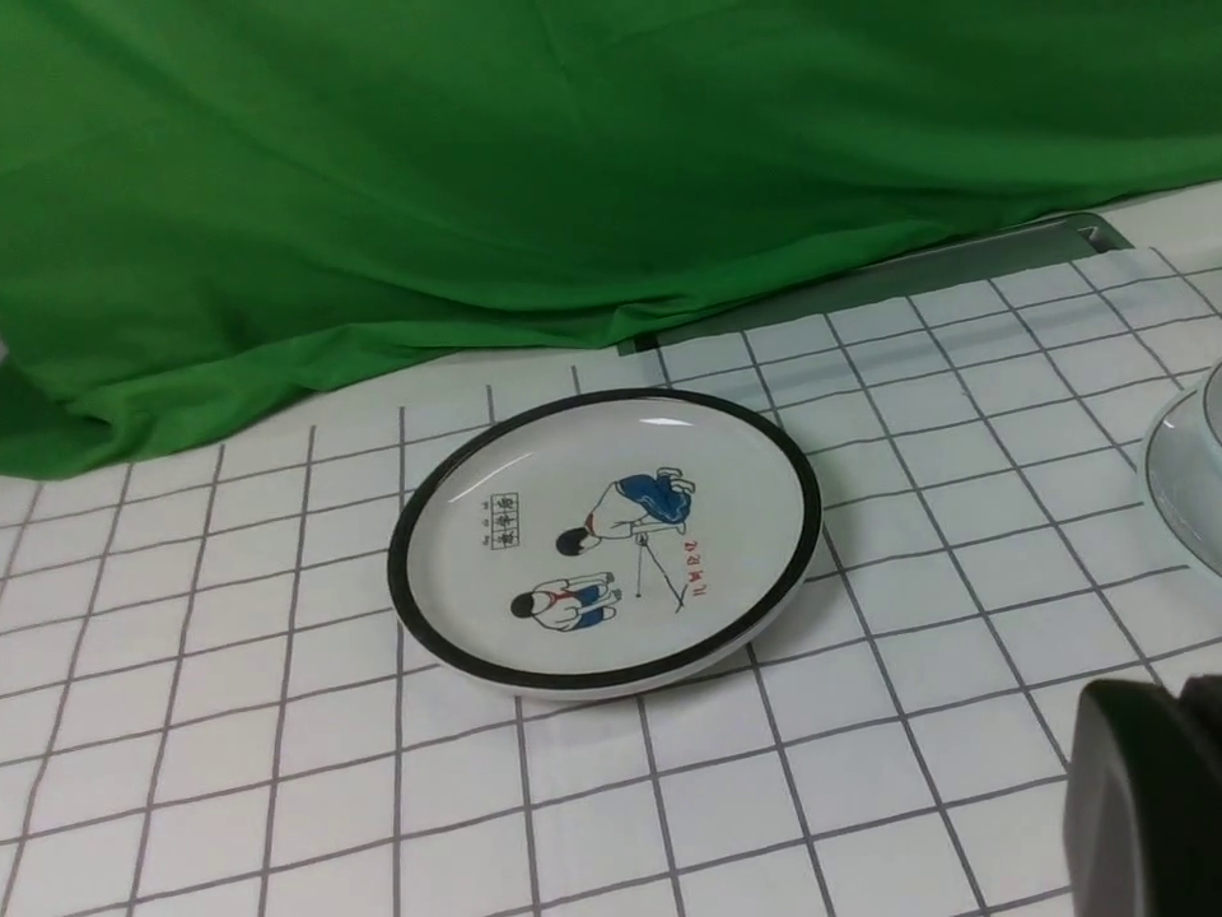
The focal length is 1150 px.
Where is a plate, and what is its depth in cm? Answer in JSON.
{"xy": [605, 536], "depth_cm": 51.1}
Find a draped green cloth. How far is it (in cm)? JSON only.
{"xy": [271, 195], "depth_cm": 59.5}
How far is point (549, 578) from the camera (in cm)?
49.6
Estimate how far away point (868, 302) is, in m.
0.64
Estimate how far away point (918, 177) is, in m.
0.65
